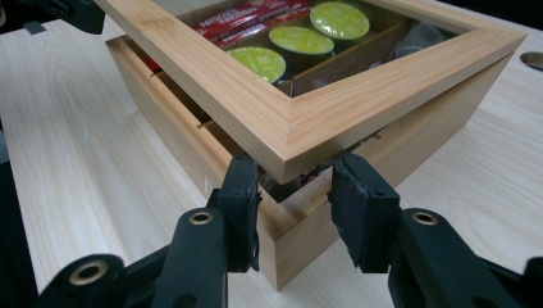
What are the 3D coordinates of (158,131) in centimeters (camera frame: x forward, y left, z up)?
(24.8, 10.1, 2.0)

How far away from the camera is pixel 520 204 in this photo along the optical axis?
0.666 feet

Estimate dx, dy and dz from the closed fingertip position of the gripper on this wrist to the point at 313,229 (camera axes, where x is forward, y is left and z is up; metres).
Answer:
(0.015, -0.010, -0.028)

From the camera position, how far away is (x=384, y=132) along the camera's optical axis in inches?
5.89

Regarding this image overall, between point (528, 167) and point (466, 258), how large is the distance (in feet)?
0.79

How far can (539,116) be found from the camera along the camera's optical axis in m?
0.26

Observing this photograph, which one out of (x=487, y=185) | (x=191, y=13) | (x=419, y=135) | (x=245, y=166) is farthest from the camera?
(x=191, y=13)

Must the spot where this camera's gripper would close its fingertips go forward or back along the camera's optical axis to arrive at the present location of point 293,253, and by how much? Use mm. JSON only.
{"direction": "forward", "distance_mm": 20}

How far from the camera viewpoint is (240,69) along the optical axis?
0.12 m

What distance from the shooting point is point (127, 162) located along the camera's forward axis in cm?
24.3

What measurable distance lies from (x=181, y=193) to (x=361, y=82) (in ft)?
0.53

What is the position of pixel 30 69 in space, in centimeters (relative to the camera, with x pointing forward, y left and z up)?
(34.9, 30.5, 10.6)

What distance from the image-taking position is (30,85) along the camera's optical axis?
32.6 centimetres

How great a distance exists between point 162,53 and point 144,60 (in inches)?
3.69

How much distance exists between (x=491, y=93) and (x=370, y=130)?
0.899 feet

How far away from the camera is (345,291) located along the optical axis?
6.60 inches

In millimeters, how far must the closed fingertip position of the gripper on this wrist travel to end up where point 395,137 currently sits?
70

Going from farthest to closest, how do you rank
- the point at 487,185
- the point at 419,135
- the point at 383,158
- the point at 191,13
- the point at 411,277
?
the point at 191,13
the point at 487,185
the point at 419,135
the point at 383,158
the point at 411,277

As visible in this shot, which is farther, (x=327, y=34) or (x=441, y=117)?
(x=327, y=34)

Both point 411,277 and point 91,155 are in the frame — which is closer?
point 411,277

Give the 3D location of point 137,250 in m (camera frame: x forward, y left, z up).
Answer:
(0.189, 0.091, -0.066)

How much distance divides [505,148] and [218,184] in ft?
0.82

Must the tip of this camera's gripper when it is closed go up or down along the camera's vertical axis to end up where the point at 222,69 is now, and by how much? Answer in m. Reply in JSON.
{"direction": "up", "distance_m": 0.043}

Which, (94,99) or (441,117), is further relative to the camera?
(94,99)

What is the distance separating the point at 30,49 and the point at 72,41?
0.05m

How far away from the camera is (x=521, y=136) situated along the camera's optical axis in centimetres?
24.8

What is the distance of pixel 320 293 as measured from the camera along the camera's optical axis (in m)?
0.17
